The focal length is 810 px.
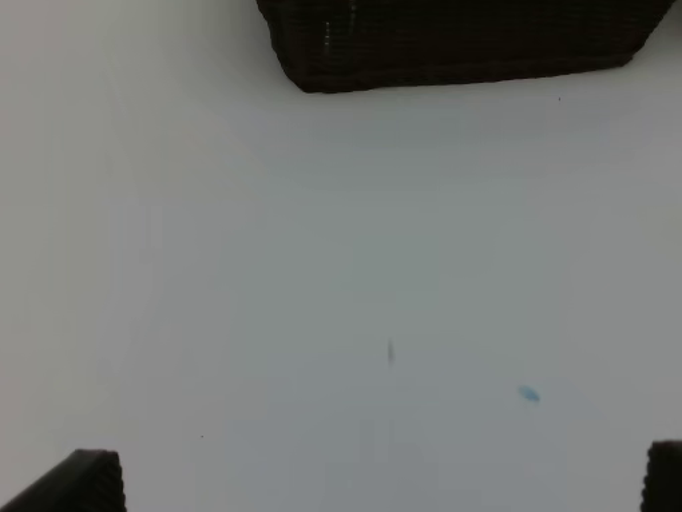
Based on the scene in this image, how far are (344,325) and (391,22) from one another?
0.608ft

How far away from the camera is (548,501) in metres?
0.372

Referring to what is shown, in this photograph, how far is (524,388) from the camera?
407 mm

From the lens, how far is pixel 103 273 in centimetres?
44.7

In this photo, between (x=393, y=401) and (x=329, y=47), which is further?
(x=329, y=47)

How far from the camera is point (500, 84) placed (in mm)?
545

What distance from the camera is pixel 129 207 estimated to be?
0.475m

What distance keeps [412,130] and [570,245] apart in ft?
0.413

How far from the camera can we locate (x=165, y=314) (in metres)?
0.431

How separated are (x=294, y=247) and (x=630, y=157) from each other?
0.220 meters

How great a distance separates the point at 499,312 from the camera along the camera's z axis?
1.427 feet

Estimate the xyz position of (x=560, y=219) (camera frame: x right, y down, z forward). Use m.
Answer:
(0.129, -0.021, 0.475)

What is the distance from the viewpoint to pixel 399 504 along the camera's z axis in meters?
0.370

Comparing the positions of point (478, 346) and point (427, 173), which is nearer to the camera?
point (478, 346)

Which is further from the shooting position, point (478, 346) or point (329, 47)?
point (329, 47)

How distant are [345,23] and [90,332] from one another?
0.745 feet

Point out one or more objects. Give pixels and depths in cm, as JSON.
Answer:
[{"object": "dark basket", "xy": [462, 30], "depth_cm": 49.7}]

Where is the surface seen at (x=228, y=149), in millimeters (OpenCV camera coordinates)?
(-70, -66, 505)
